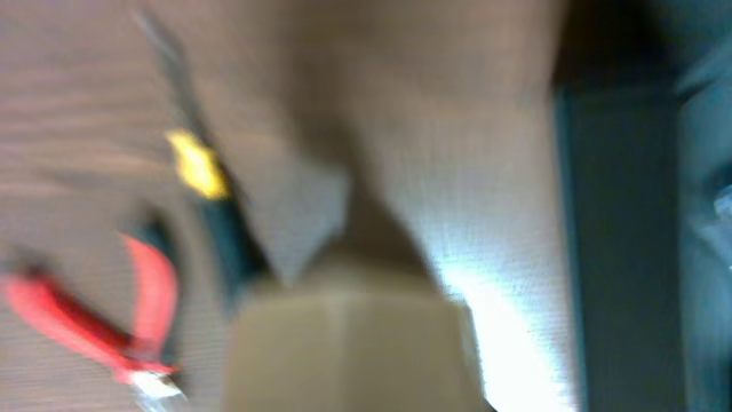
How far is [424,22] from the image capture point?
6.45 inches

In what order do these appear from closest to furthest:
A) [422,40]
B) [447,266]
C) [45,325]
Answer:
[422,40]
[447,266]
[45,325]

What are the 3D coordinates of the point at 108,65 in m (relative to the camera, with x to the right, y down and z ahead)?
(-0.125, -0.067, 0.176)

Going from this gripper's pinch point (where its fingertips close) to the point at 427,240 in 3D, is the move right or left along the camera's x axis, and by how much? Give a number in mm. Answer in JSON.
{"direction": "right", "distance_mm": 30}

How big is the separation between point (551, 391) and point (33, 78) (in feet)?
1.011

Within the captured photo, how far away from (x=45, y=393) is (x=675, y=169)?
1.174 ft

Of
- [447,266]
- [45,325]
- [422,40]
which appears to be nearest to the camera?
[422,40]

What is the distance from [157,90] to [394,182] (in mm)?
122

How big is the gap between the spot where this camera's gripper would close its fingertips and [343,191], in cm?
9.6

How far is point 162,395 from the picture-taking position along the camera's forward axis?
0.676 feet

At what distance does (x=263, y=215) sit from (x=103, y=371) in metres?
0.137

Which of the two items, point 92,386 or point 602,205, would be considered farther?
point 92,386

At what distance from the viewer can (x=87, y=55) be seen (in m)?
0.175

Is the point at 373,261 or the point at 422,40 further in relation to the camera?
the point at 373,261

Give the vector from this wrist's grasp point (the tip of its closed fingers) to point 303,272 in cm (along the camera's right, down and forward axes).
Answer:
(-3.3, 0.0, 9.6)

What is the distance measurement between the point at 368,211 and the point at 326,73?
2.65 inches

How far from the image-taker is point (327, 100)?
0.567 ft

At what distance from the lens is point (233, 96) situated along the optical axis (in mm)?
175

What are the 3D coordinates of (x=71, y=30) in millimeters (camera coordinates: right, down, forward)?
(-140, -83, 173)

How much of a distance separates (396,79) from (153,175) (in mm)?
129

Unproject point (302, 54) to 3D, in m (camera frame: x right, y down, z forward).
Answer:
(-0.030, -0.070, 0.169)

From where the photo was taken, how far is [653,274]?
18.0 centimetres

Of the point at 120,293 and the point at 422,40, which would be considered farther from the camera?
the point at 120,293

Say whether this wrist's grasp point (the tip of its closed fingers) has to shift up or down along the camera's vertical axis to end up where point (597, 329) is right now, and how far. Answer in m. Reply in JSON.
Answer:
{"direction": "down", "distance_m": 0.028}

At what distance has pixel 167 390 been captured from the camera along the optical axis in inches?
8.07

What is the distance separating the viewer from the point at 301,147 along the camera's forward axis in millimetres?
178

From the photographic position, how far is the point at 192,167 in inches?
6.74
